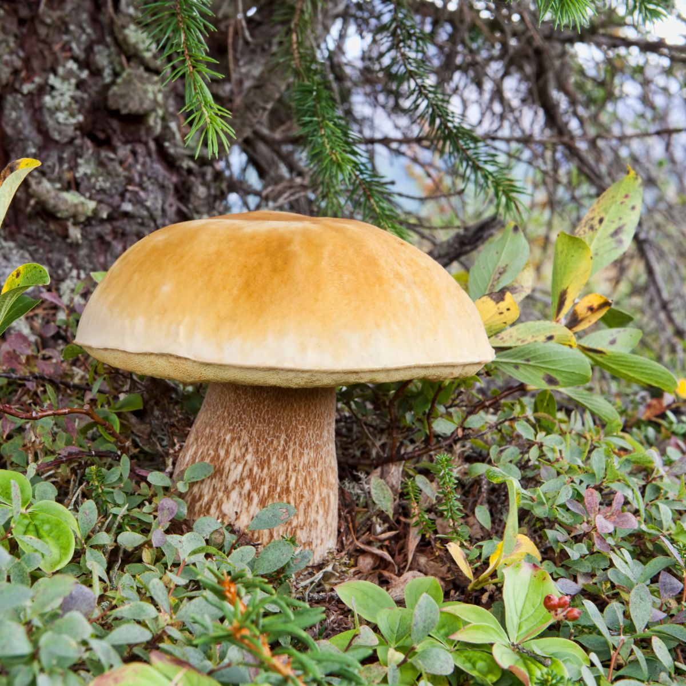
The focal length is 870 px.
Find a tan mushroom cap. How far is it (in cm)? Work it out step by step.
Position in the image: (282, 307)
Endpoints: (90, 300), (477, 314)
Apparent size = sqrt((477 - 90)^2 + (314 - 300)^2) = 387 px
Physical size ≈ 13.2 cm
Distance from the camera = focal length * physical size / apparent size = 870 * 13.2 / 387 = 29.7 cm
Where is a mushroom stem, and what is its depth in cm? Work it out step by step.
Position in the image: (267, 460)
Endpoints: (206, 394), (336, 533)
Apparent size = sqrt((336 - 206)^2 + (533 - 394)^2) = 190 px
Physical size ≈ 7.5 cm
Distance from the camera = focal length * physical size / apparent size = 870 * 7.5 / 190 = 34.3 cm
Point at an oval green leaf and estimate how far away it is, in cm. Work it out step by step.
Position in the image: (545, 365)
Endpoints: (495, 359), (590, 370)
Apparent size = sqrt((590 - 495)^2 + (370 - 359)^2) = 96 px
Physical size ≈ 3.9 cm
Distance from the camera = focal length * physical size / apparent size = 870 * 3.9 / 96 = 35.3 cm
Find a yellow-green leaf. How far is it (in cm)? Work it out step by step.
Position in the image: (613, 220)
Endpoints: (590, 272), (634, 172)
Apparent size = sqrt((634 - 590)^2 + (272 - 172)^2) = 109 px
Physical size ≈ 4.9 cm
Distance from the camera = focal length * physical size / apparent size = 870 * 4.9 / 109 = 39.1 cm
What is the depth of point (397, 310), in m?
0.30
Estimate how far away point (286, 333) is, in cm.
28.3
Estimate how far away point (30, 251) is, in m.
0.44
